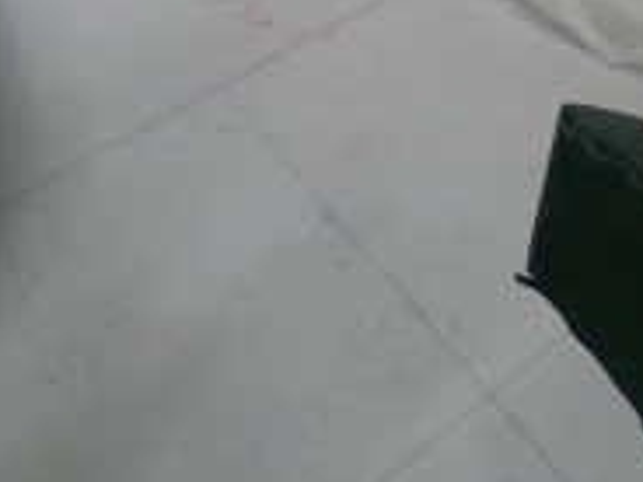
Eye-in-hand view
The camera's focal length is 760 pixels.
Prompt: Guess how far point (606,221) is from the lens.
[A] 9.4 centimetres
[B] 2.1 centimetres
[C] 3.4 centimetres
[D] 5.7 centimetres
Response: [A] 9.4 centimetres

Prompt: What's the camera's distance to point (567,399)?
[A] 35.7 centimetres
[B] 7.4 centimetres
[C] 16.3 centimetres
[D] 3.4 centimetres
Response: [C] 16.3 centimetres

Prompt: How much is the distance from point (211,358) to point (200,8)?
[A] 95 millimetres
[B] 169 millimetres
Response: [A] 95 millimetres

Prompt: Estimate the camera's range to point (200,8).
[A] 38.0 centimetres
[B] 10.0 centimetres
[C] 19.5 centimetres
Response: [C] 19.5 centimetres

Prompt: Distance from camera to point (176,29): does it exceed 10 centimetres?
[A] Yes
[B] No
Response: [A] Yes

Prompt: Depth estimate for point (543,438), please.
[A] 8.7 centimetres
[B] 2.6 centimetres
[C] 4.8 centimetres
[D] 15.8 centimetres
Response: [D] 15.8 centimetres

